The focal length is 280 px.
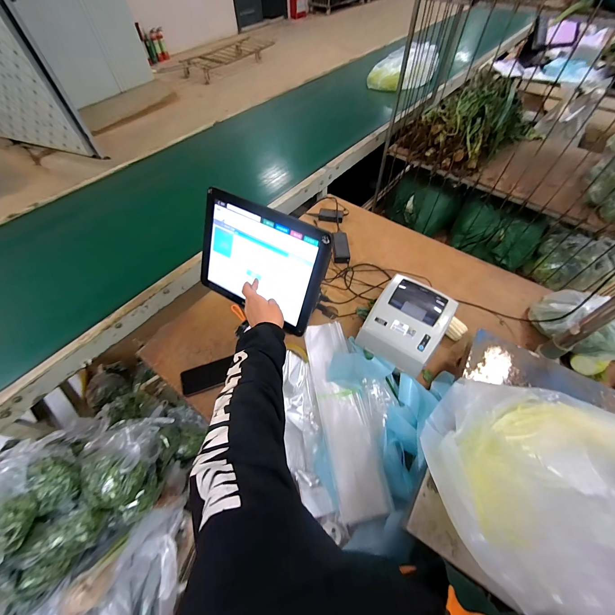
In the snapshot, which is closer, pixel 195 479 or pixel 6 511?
pixel 195 479

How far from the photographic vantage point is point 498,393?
0.568 meters

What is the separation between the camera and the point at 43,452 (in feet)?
2.541

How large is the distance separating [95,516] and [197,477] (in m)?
0.661

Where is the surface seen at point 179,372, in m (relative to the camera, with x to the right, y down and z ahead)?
(-0.355, 0.181, 0.779)

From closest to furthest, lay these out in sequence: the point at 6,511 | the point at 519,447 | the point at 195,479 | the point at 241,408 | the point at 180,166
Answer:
the point at 195,479
the point at 241,408
the point at 519,447
the point at 6,511
the point at 180,166

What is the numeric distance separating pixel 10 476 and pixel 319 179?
1.441 m

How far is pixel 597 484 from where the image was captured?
0.446 meters

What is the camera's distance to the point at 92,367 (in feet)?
4.893

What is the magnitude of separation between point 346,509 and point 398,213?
1.699 m

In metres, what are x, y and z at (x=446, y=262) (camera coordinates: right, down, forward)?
(0.495, -0.161, 1.004)

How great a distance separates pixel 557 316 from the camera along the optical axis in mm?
771

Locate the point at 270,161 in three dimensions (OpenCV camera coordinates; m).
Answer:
(-0.286, -1.125, 2.172)

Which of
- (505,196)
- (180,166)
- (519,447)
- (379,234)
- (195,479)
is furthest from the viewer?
(180,166)

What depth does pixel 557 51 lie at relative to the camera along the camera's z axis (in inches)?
68.21

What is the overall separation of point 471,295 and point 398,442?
58.3 centimetres

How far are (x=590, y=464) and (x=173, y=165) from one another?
2.025 m

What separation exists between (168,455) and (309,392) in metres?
0.586

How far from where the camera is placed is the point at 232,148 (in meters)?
1.927

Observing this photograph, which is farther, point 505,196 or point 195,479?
point 505,196

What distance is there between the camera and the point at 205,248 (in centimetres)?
75.8

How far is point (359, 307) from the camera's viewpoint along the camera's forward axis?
0.900 m

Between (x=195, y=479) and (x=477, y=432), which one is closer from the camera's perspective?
(x=195, y=479)
